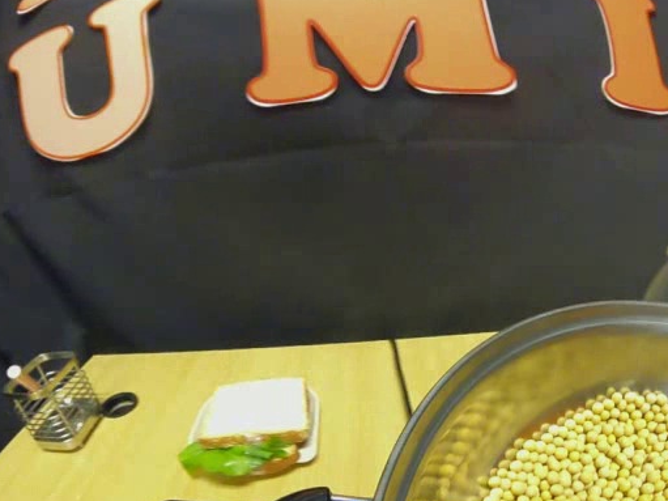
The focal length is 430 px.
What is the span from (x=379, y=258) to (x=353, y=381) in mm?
217

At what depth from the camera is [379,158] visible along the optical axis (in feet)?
1.843

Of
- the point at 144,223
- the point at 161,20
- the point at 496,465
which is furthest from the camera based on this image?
the point at 144,223

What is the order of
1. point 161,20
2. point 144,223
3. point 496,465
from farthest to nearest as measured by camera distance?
point 144,223 → point 161,20 → point 496,465

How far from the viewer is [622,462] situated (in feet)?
0.459

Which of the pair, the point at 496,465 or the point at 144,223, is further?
the point at 144,223

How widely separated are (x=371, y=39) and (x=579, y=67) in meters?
0.291

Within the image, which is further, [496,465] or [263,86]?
[263,86]

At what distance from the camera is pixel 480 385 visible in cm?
15.1

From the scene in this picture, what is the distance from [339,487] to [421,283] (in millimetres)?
384

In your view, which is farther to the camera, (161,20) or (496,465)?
(161,20)

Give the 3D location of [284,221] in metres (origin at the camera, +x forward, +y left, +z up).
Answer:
(0.598, 0.071, 0.048)

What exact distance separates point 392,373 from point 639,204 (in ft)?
1.539

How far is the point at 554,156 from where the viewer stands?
0.518 m

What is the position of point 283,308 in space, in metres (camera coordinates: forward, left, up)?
(0.656, 0.081, -0.103)

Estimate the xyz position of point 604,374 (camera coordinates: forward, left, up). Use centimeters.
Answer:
(17.7, -14.4, -6.7)

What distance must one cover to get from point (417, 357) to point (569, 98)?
465 mm

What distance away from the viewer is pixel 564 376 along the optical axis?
0.570 feet

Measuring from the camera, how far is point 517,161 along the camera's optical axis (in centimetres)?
53.4

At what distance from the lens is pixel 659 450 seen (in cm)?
13.8

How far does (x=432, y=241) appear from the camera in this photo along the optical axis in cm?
59.6

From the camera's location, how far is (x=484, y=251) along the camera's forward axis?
1.934 feet

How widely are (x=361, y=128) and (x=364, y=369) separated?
36.0 centimetres
